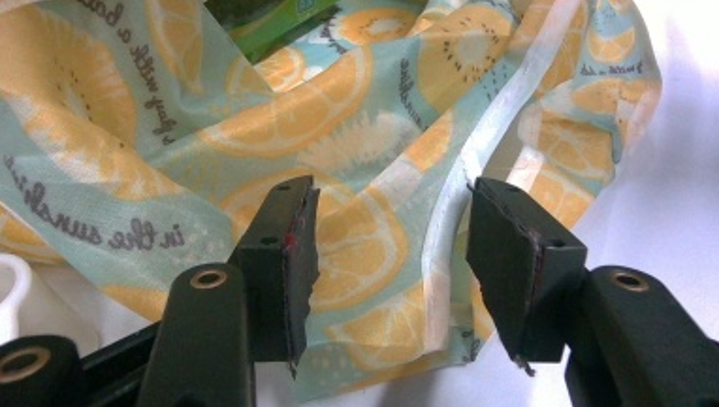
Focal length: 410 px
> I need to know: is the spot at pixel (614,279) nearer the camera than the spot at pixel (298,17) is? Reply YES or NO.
YES
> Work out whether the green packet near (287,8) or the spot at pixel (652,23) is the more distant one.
the spot at pixel (652,23)
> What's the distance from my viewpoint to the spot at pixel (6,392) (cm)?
approximately 4.8 cm
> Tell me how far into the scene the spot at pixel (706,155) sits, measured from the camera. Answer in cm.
approximately 18.5 cm
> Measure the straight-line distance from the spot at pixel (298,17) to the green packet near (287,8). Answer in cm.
approximately 0.9 cm
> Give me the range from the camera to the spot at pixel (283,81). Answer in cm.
approximately 17.9 cm
